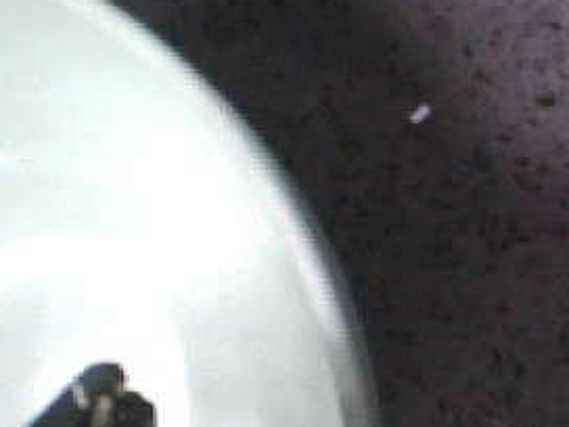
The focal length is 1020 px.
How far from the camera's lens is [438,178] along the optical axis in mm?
156

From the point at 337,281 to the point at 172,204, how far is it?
5.7 centimetres

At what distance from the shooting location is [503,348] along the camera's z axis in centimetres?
15.3

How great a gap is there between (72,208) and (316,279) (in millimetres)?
73

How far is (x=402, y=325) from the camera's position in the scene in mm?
158

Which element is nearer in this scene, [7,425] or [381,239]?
[381,239]

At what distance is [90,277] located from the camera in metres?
0.173

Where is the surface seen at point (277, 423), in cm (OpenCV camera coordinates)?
(-0.1, 3.3, 16.2)

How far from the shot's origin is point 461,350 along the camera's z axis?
0.509 feet

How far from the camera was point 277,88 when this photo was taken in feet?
0.536

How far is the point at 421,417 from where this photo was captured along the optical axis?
0.157 metres

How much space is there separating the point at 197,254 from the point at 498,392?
0.052 m

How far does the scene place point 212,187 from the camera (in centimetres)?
15.7

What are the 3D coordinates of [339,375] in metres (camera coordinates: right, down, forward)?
(0.006, 0.017, 0.110)

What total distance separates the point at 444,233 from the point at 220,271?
3.6cm

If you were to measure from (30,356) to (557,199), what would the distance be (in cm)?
9.1

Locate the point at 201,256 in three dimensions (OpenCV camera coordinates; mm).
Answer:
(-13, 7, 165)

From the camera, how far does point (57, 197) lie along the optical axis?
0.566ft
